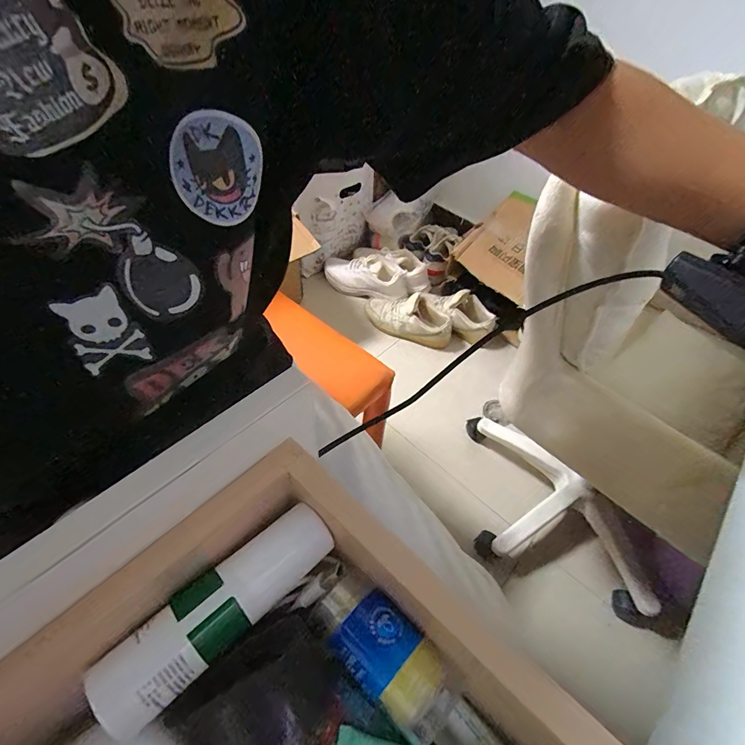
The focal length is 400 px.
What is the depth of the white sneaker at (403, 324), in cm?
121.6
